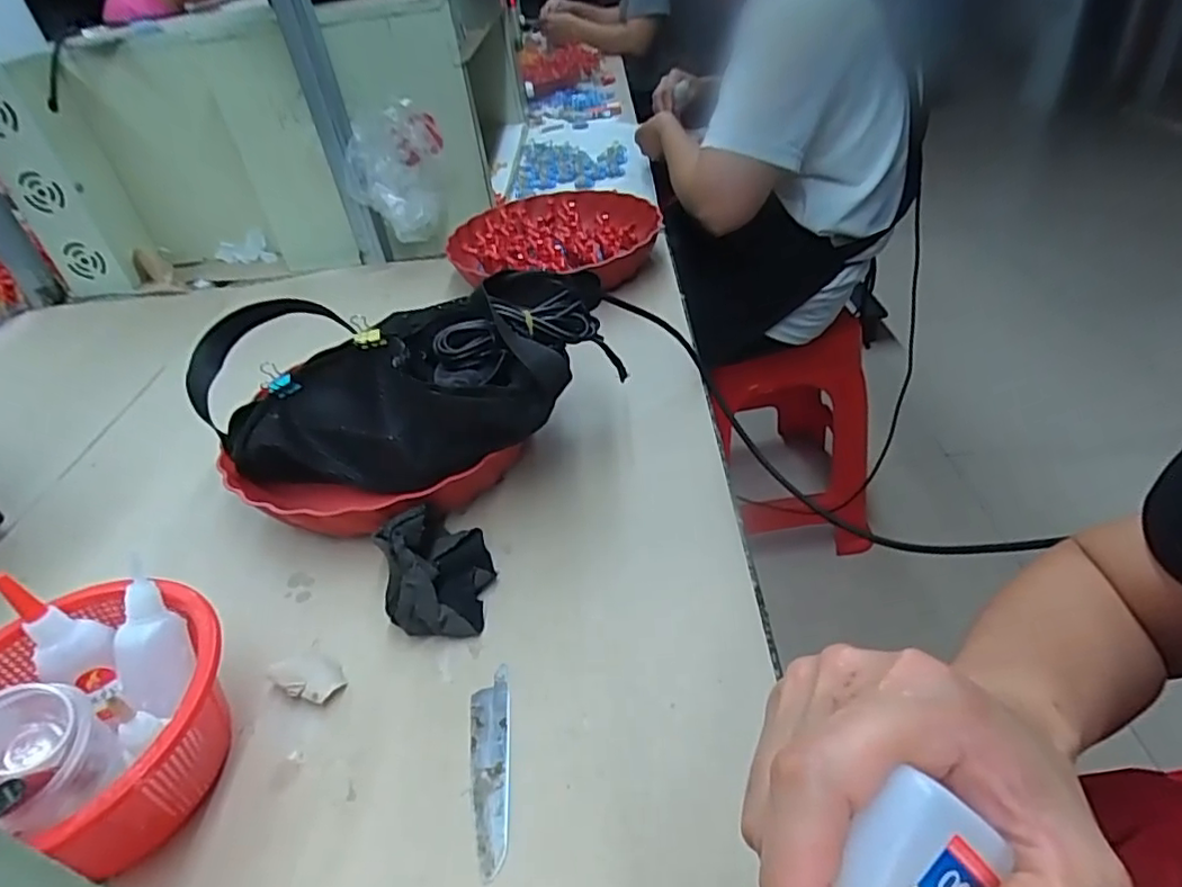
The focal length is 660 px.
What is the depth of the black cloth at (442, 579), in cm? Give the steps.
Endpoints: (428, 504), (428, 636)
Real span ≈ 8.3 cm
Apparent span = 636 - 504 = 132 px
Distance from the camera = focal length * real span / apparent span = 660 * 8.3 / 132 = 41.5 cm
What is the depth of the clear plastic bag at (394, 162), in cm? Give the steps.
Endpoints: (404, 98), (403, 243)
Real span ≈ 17.6 cm
Apparent span = sqrt((404 - 403)^2 + (243 - 98)^2) = 145 px
Distance from the camera = focal length * real span / apparent span = 660 * 17.6 / 145 = 80.1 cm
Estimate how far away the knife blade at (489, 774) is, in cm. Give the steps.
Endpoints: (496, 672), (495, 876)
Real span ≈ 10.4 cm
Apparent span = sqrt((496 - 495)^2 + (876 - 672)^2) = 204 px
Distance from the camera = focal length * real span / apparent span = 660 * 10.4 / 204 = 33.6 cm
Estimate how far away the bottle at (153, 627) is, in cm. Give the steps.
Endpoints: (134, 555), (168, 718)
Real span ≈ 8.8 cm
Apparent span = sqrt((168 - 134)^2 + (718 - 555)^2) = 167 px
Distance from the camera = focal length * real span / apparent span = 660 * 8.8 / 167 = 34.8 cm
